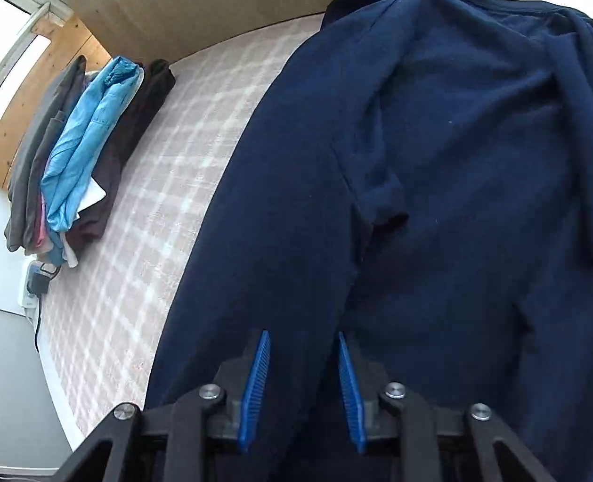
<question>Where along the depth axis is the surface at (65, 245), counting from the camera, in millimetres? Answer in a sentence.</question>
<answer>The distance from the camera to the surface at (65, 245) is 314 mm.</answer>
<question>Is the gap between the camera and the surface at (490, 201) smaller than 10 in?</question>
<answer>Yes.</answer>
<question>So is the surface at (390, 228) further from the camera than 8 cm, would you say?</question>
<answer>Yes.</answer>
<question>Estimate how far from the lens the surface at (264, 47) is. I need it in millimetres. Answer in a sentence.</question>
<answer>From where the picture was taken, the surface at (264, 47) is about 290 mm away.</answer>
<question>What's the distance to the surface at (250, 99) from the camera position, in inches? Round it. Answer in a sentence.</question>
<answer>The z-distance from the camera to the surface at (250, 99) is 11 in.</answer>
